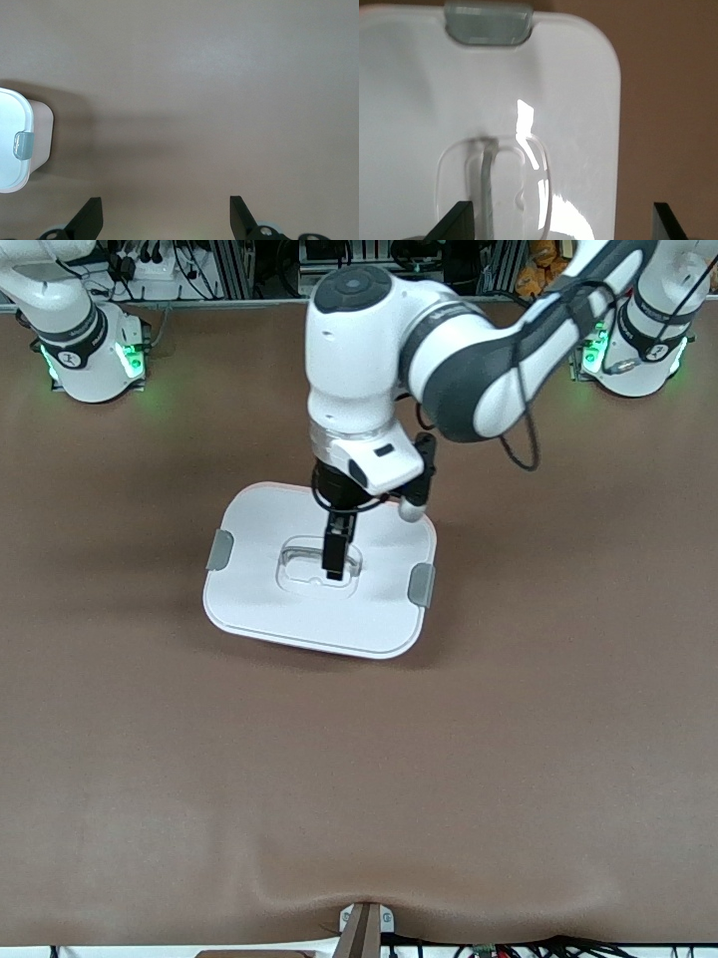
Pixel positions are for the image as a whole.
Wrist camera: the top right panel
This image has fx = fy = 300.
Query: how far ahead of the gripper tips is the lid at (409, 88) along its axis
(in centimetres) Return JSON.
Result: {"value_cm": 8}
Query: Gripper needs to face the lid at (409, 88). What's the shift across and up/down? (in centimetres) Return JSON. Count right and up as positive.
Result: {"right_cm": -13, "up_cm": 7}
